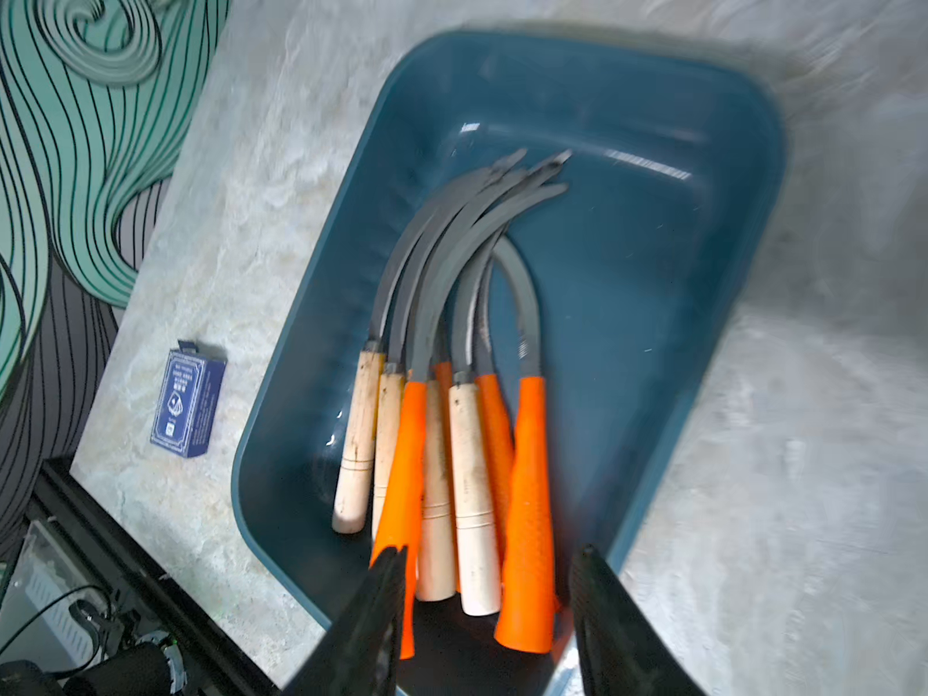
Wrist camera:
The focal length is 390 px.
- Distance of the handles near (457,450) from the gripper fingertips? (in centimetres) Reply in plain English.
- Close to 16.3 centimeters.
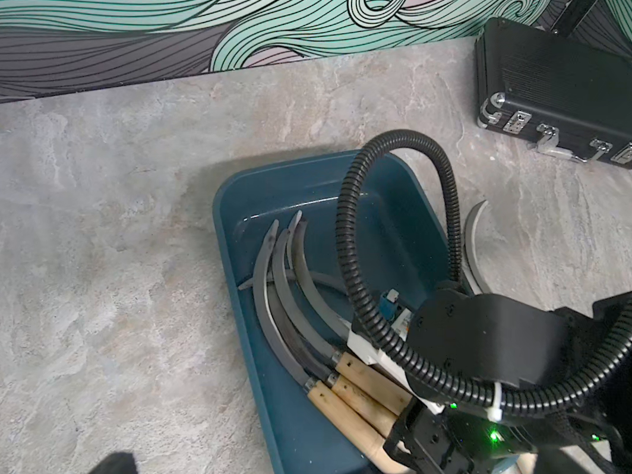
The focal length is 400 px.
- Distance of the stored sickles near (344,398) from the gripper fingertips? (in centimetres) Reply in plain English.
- Close to 33.8 centimeters.
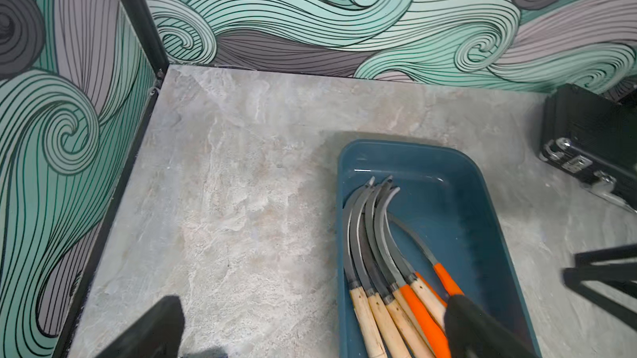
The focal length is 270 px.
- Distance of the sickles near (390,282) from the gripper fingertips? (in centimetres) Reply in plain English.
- Close to 35.4 centimeters.
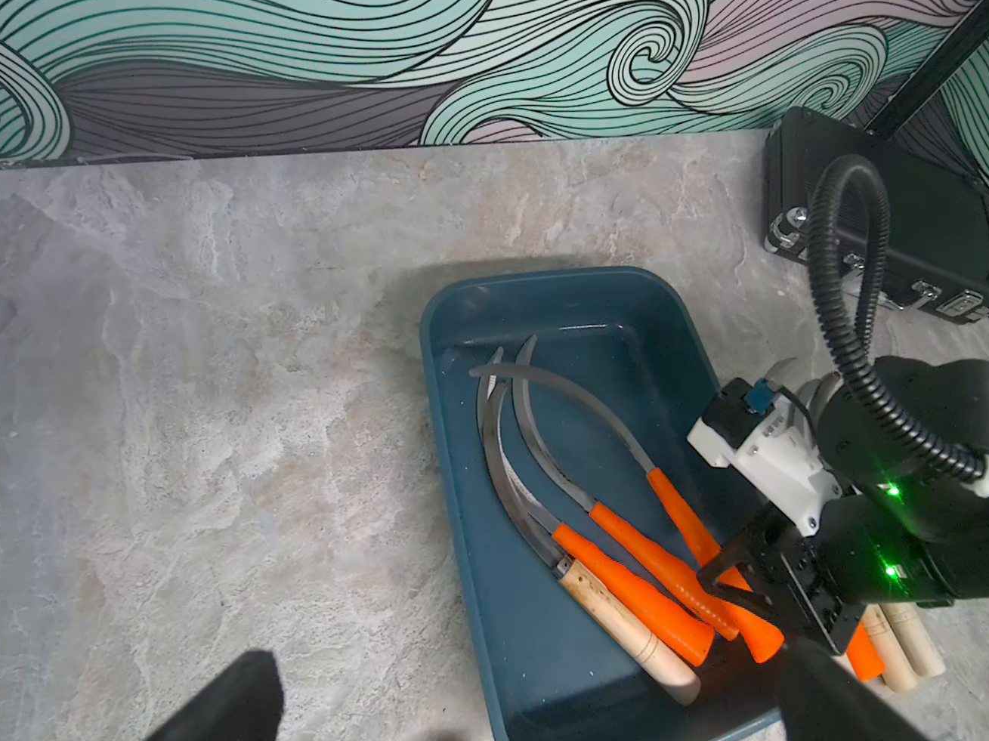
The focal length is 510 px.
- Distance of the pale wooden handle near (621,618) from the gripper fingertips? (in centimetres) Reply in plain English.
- Close to 33.0 centimeters.
